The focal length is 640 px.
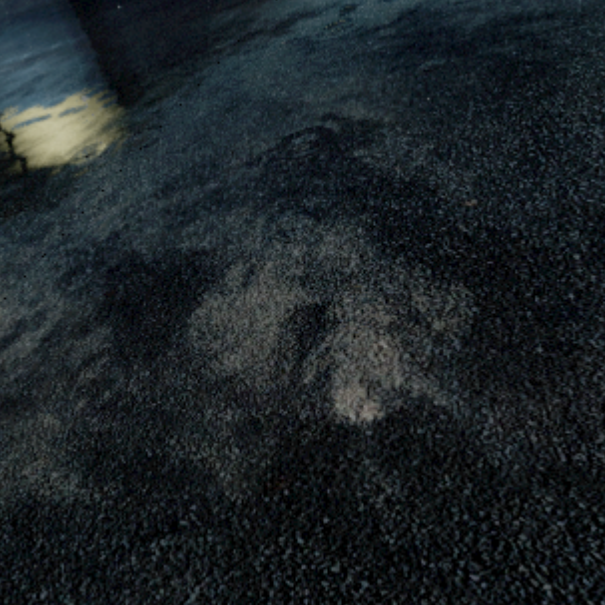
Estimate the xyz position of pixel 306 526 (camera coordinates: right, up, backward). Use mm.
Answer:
(1, -417, -1214)

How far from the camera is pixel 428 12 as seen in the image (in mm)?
3179

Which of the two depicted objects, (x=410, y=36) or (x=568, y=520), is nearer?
(x=568, y=520)

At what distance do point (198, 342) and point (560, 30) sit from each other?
74.7 inches

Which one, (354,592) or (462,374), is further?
(462,374)

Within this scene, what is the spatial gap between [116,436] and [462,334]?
85cm

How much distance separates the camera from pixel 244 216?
2182mm

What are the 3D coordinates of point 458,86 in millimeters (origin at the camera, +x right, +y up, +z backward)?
(569, 809, -2446)

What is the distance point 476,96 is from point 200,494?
1.73 m

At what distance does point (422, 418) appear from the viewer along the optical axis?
133 cm

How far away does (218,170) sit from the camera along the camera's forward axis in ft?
8.31

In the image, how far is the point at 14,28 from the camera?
7.63 m

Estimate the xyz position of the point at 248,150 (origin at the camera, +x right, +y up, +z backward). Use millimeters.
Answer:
(-231, 623, -2591)

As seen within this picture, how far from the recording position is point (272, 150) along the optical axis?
2.52 m

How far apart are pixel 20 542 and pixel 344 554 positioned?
2.40ft

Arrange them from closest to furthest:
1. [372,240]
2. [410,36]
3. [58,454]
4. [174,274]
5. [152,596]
[152,596] → [58,454] → [372,240] → [174,274] → [410,36]

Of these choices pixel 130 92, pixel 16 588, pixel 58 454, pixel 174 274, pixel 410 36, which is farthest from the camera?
pixel 130 92

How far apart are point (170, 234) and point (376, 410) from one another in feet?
3.83

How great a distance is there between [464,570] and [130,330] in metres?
1.16

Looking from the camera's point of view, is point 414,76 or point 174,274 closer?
point 174,274

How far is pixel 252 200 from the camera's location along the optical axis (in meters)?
2.25

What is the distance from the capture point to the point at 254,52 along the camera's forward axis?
3593mm

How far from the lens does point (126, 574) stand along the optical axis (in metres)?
1.24
